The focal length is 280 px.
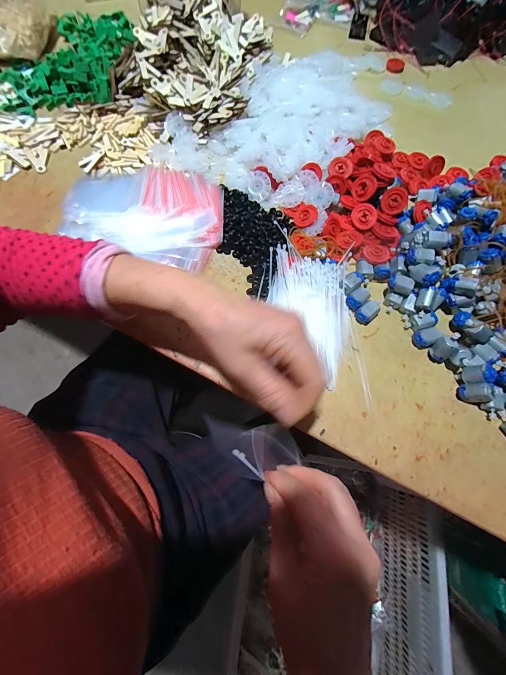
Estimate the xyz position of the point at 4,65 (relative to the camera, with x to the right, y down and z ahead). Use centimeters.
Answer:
(-44.9, -49.1, 51.4)

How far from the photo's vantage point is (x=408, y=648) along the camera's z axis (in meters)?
0.639

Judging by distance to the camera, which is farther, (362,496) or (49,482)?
(362,496)

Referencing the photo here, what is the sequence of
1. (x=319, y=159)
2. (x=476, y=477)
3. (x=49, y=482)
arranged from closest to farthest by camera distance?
1. (x=49, y=482)
2. (x=476, y=477)
3. (x=319, y=159)

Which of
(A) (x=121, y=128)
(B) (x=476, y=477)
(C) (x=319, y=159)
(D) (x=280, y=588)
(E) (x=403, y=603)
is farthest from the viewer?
(E) (x=403, y=603)

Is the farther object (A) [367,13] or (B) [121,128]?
(A) [367,13]

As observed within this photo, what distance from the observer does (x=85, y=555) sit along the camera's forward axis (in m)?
0.216

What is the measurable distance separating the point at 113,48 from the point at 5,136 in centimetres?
23.7

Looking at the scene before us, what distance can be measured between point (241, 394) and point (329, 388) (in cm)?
9.7

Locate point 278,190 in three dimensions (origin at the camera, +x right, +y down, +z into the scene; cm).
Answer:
(3.7, -20.8, 40.5)

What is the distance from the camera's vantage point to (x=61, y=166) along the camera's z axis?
437mm

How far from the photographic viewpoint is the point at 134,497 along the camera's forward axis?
0.327 meters

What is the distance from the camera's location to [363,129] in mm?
440

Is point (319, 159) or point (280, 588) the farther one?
point (319, 159)

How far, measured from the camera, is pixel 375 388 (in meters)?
0.317

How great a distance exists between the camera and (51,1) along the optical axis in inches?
24.39

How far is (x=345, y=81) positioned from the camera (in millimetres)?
473

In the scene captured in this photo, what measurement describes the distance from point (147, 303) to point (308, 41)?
0.653m

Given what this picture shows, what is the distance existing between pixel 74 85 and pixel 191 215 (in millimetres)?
345

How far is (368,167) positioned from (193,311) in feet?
1.078

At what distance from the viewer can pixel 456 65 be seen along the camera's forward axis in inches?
20.69

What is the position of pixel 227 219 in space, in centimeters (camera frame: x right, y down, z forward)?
(-3.5, -16.0, 38.6)

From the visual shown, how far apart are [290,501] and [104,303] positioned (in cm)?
22.5
